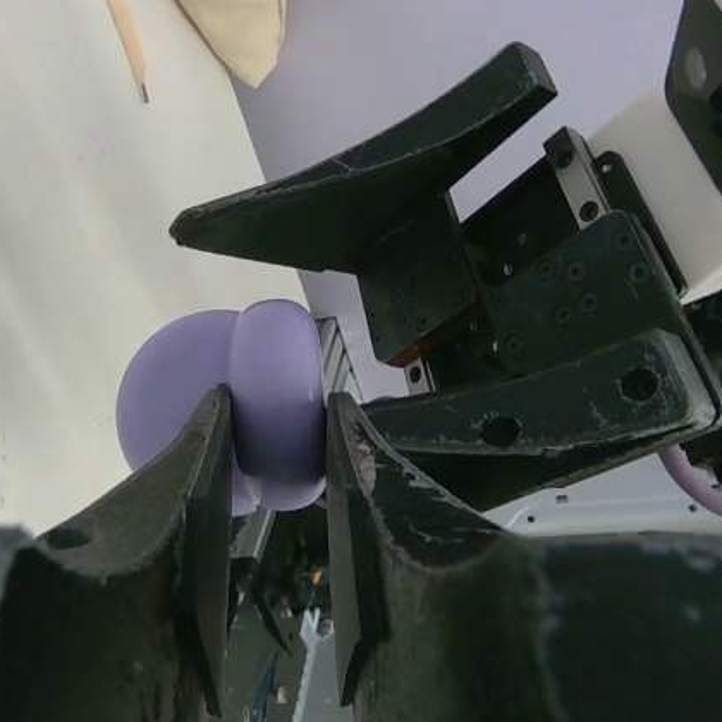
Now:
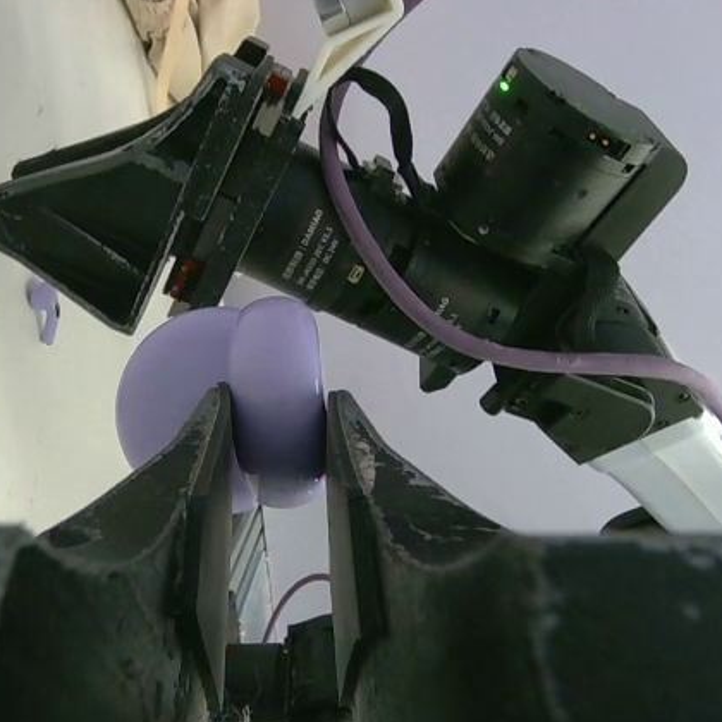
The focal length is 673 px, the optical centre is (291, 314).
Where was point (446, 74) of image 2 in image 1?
out of view
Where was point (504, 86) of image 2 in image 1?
moved
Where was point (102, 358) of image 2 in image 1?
[69, 256]
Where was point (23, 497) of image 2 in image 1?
out of view
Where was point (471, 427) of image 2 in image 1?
hidden
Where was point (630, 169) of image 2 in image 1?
moved
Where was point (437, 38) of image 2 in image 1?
out of view
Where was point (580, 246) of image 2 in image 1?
moved
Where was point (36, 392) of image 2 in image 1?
out of view
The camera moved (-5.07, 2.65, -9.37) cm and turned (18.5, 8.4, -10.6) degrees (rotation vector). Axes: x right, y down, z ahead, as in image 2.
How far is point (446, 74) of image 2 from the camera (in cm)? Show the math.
In image 1: out of view, so can't triangulate
Estimated depth ≈ 76.7 cm
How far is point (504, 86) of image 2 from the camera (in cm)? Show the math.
In image 1: it moved, so can't triangulate
Estimated depth ≈ 21.6 cm
